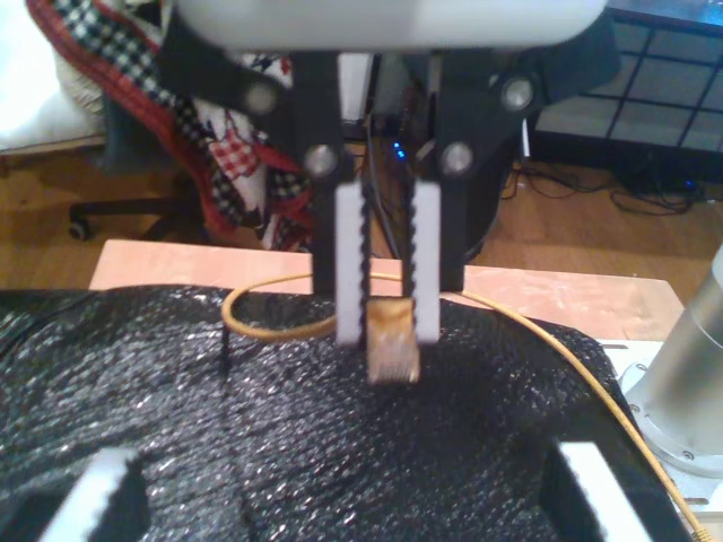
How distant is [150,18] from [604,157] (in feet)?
6.055

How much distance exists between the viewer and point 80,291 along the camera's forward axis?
49.7 centimetres

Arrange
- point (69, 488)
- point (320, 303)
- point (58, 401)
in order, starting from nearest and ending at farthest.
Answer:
point (69, 488) < point (58, 401) < point (320, 303)

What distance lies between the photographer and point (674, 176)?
2448 mm

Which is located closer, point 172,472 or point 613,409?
point 172,472

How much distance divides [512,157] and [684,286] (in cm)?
69.5

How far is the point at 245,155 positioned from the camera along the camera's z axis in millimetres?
1095

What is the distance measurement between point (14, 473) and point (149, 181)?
1.664 m

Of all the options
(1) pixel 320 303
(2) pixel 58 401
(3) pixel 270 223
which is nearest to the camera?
(2) pixel 58 401

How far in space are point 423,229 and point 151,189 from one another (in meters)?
1.863

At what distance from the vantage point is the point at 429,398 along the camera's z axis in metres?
0.468

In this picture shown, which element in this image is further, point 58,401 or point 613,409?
point 613,409

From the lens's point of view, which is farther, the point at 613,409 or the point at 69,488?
the point at 613,409

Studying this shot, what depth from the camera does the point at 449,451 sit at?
438 mm

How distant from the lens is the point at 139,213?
5.550 ft

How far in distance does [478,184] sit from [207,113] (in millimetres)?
790

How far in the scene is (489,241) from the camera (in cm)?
198.4

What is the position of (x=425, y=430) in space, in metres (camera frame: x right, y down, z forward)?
(0.040, 0.100, 0.446)

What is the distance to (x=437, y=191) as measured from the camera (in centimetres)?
16.7

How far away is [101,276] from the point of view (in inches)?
24.91

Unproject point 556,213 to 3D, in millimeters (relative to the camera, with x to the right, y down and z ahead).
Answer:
(602, -194, 2150)

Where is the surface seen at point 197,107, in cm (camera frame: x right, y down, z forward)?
(-26.2, -26.6, 109.5)

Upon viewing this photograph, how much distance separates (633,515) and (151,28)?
3.207 ft
